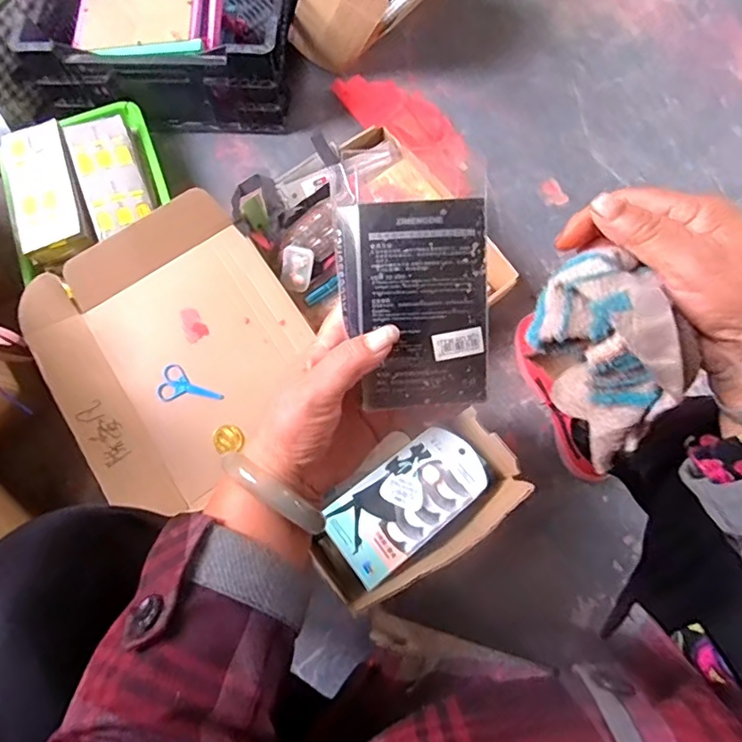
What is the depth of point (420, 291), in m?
0.309
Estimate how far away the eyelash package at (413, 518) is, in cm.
58.3
